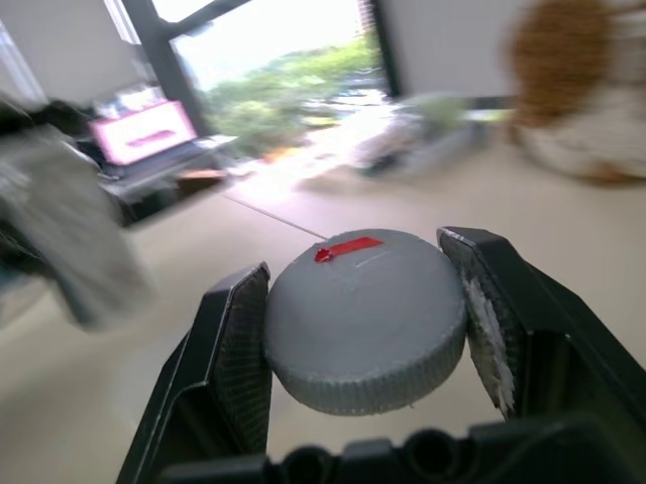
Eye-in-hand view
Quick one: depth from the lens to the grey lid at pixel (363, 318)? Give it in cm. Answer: The camera is 8.1 cm from the grey lid at pixel (363, 318).
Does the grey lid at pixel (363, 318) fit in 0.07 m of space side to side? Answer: Yep.
